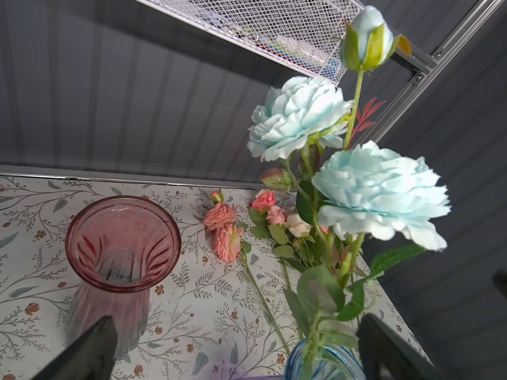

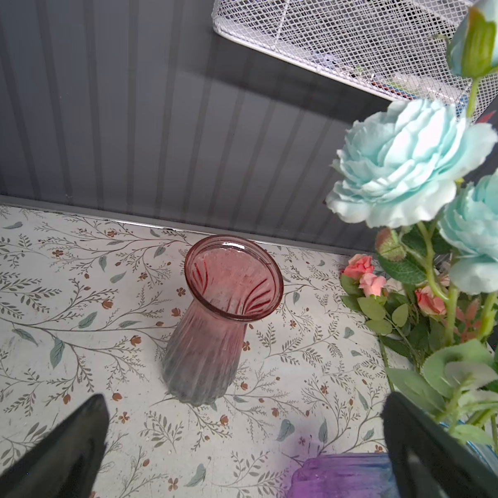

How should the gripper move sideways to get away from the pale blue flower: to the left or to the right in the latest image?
left
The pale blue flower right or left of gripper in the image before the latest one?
right
